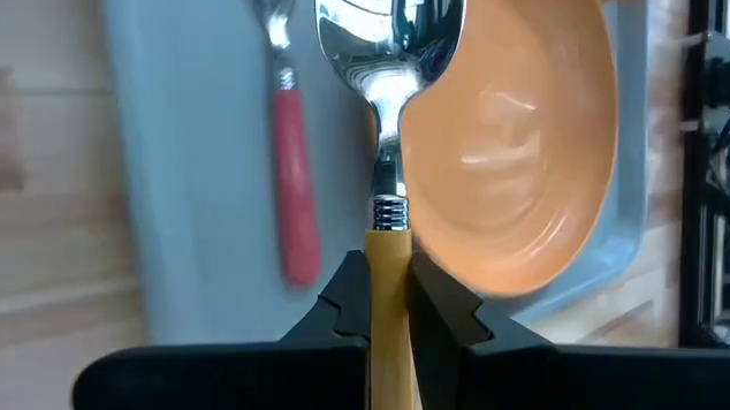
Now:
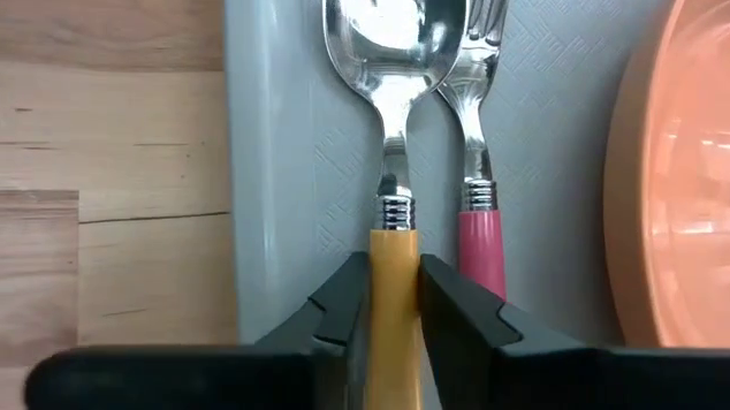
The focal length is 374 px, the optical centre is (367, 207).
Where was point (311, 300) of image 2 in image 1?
on the gripper
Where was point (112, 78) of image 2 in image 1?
out of view
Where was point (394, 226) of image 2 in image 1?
moved
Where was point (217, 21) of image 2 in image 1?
out of view
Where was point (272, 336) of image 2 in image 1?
on the gripper
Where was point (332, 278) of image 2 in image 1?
on the gripper
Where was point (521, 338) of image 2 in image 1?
on the gripper
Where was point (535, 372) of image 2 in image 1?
on the gripper
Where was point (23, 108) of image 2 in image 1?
out of view
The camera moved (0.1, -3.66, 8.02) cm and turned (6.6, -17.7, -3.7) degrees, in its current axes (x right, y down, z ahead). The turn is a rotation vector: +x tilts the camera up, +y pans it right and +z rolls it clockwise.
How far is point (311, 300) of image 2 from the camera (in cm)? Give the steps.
Match in image 1: it moves with the camera, so can't triangulate
Estimated depth ≈ 7.5 cm
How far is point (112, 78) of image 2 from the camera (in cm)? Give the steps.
Match in image 1: out of view, so can't triangulate
Estimated depth ≈ 9.5 cm
